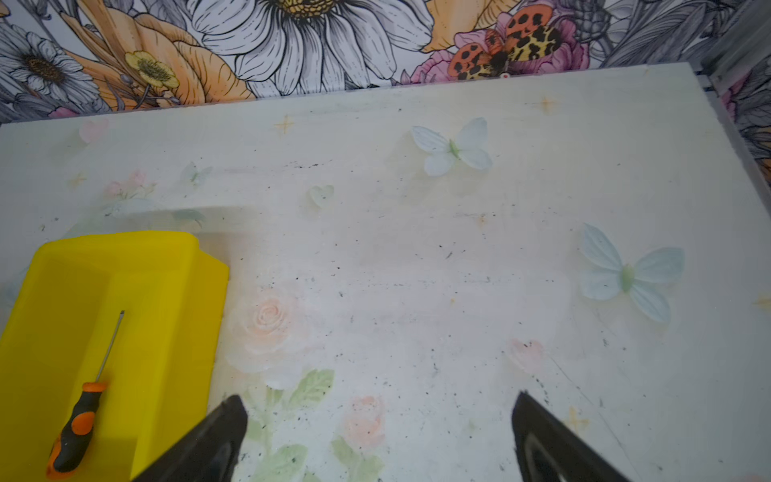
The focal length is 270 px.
[INFO] the screwdriver sideways correction: Left: 12.1 inches.
[INFO] the yellow bin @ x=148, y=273 sideways correction: Left: 11.2 inches.
[INFO] the screwdriver approach-axis distance ahead of gripper: 4.0 inches.
[INFO] forward gap from the jaw tips along the approach axis to the yellow bin: 9.2 inches.
